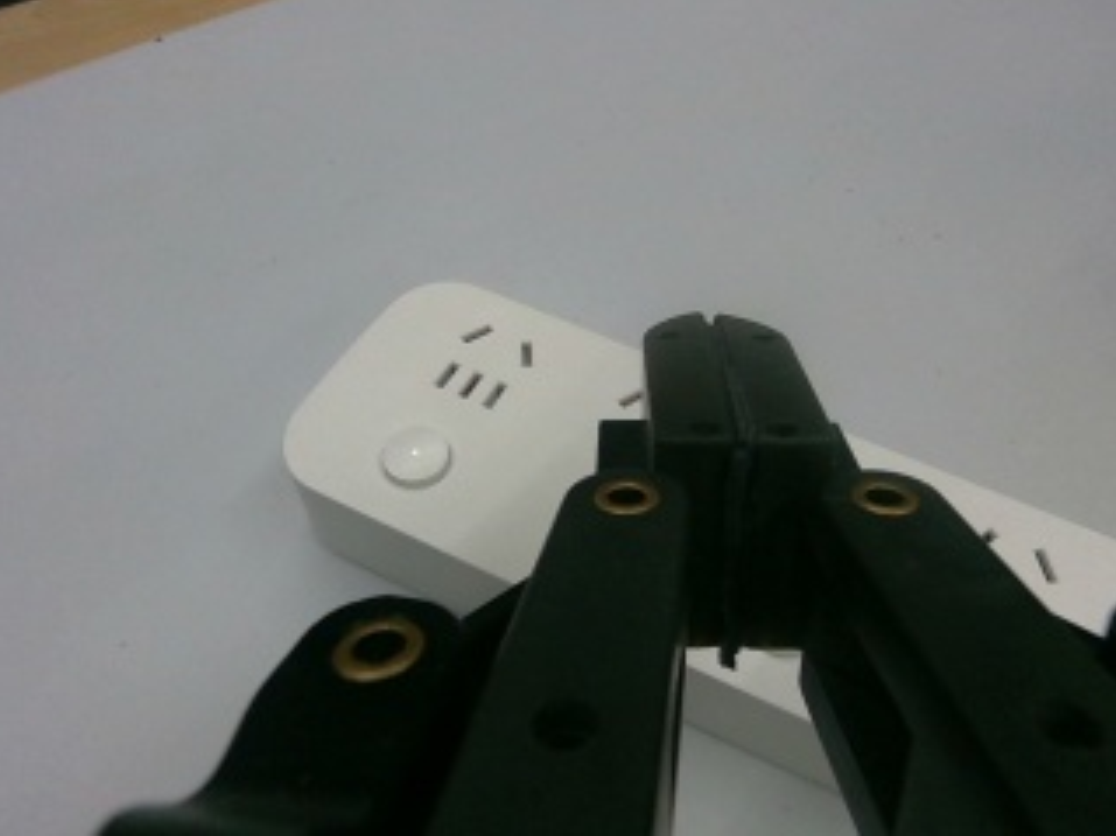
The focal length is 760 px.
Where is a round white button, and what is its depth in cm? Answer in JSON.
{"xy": [414, 452], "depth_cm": 16.6}
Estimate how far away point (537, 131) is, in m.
0.291
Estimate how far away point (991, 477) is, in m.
0.214
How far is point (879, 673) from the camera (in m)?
0.066
